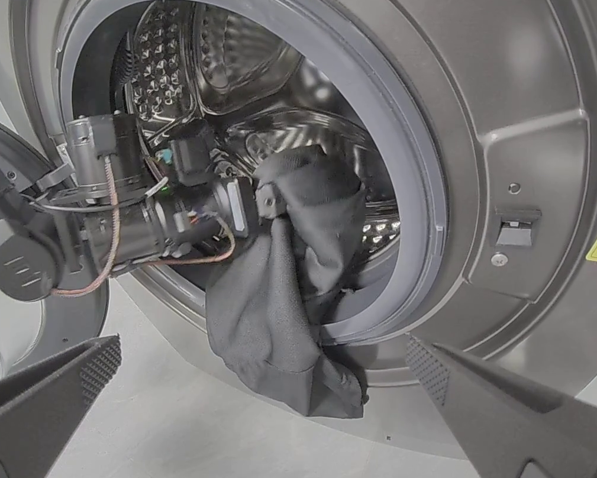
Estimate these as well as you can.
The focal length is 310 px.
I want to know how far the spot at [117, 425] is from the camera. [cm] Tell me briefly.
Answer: Roughly 55.5 cm from the viewpoint.
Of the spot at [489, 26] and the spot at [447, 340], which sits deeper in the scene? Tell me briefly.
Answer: My answer is the spot at [447, 340].
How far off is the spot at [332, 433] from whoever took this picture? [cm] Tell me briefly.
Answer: 49.4 cm from the camera.
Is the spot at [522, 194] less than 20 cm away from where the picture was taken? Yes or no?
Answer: Yes
